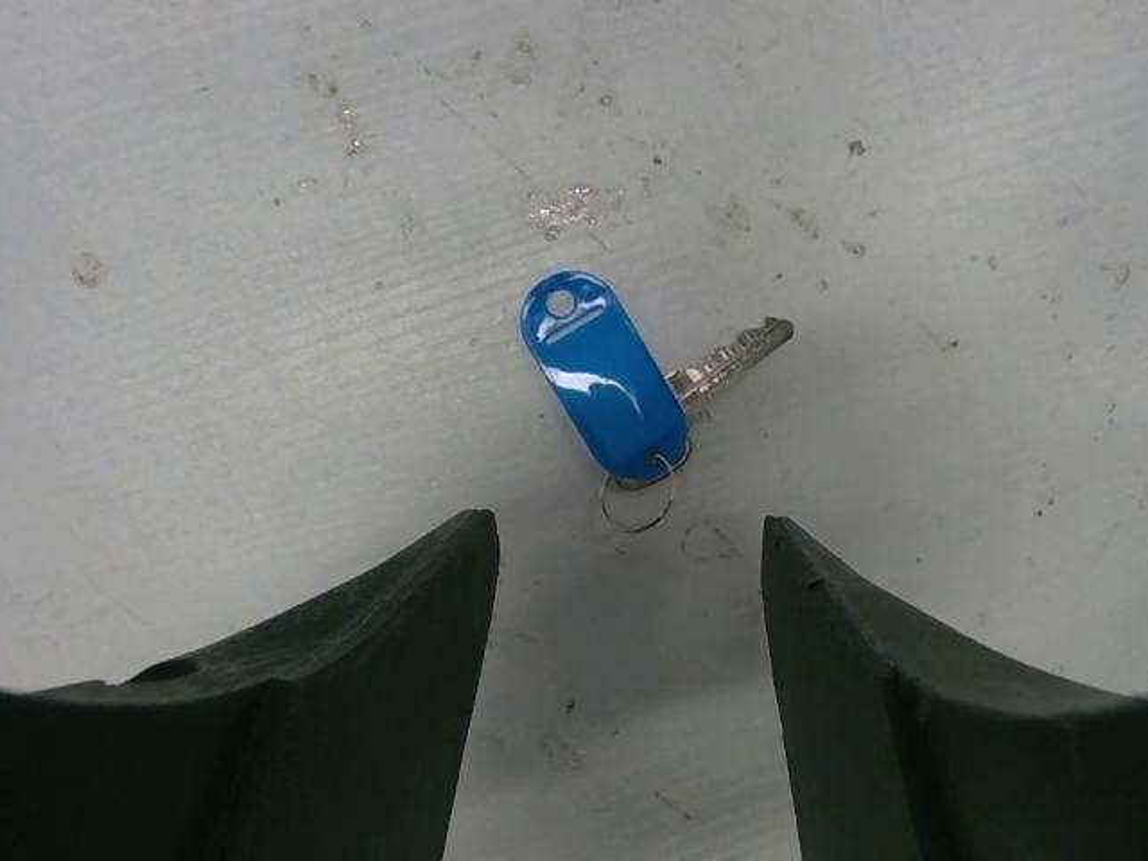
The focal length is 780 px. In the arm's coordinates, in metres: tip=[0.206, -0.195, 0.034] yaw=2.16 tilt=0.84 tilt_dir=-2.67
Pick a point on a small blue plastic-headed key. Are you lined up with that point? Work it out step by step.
Small blue plastic-headed key: pixel (592, 357)
Going straight down, the gripper lands at: (618, 510)
Error right in the picture ~ -0.005 m
Error up in the picture ~ 0.034 m
Picture right, in the arm's axes = (cos(yaw), sin(yaw)) = (cos(2.16), sin(2.16)) = (-0.556, 0.831)
Picture up, in the arm's axes = (-sin(yaw), cos(yaw)) = (-0.831, -0.556)
Move = error right * picture right + error up * picture up = -0.005 * (-0.556, 0.831) + 0.034 * (-0.831, -0.556) = (-0.025, -0.023) m
Goal = tip + move = (0.206, -0.195) + (-0.025, -0.023) = (0.181, -0.218) m
Distance to move = sqrt((-0.025)**2 + (-0.023)**2) = 0.034 m
Lined up (within 0.02 m)? 0.034 >= 0.02, so no
